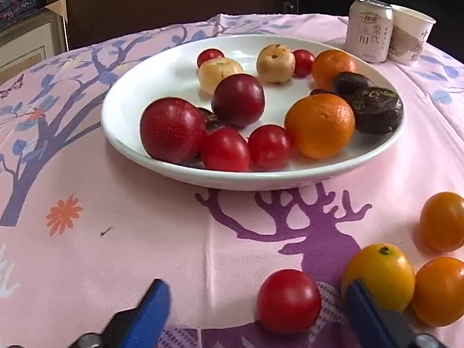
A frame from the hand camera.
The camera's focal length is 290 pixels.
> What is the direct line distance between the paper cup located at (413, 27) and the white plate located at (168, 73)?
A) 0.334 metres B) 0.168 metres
A)
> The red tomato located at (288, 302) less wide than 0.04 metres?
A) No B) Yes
B)
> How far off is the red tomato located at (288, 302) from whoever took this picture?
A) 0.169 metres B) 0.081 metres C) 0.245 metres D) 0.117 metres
D)
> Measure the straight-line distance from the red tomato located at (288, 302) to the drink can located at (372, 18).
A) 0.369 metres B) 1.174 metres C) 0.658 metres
A)
